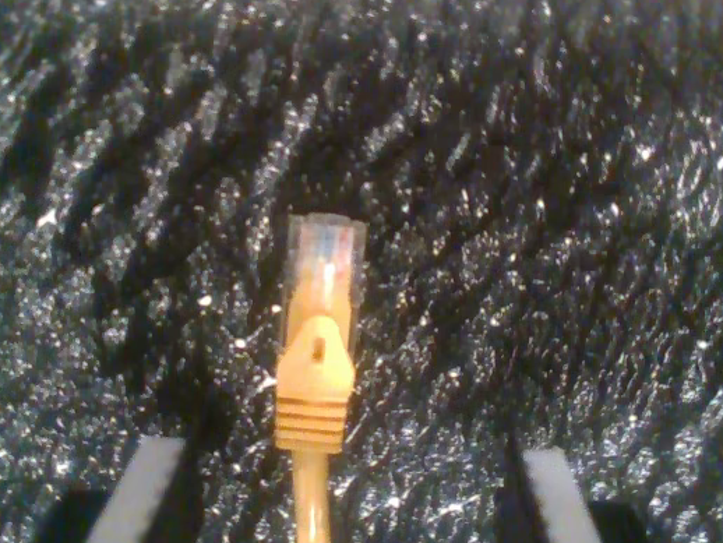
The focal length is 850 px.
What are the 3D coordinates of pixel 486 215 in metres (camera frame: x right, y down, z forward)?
(0.021, -0.009, 0.142)

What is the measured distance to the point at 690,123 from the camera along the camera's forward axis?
13.9 cm

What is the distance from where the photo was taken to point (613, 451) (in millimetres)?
162

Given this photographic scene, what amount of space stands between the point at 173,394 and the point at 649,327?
3.35 inches

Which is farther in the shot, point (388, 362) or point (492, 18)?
point (388, 362)

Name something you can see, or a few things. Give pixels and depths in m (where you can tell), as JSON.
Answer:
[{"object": "cable", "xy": [316, 398]}, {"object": "clear plug", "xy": [323, 261]}, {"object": "black textured mat", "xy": [627, 215], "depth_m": 0.144}]

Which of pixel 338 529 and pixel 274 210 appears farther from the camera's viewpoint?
pixel 338 529

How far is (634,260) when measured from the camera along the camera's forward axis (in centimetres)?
14.7

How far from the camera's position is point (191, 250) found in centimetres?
14.0

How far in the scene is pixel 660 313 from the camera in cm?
15.1

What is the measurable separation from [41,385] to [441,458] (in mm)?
73

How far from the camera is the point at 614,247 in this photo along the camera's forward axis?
5.73 inches

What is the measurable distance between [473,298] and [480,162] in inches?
0.95

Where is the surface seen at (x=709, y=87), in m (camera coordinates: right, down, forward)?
(0.056, -0.030, 0.137)

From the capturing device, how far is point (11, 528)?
16.0 centimetres

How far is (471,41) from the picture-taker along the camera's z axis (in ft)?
0.431

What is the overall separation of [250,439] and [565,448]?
5.9 cm

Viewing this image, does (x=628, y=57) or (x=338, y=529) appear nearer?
(x=628, y=57)
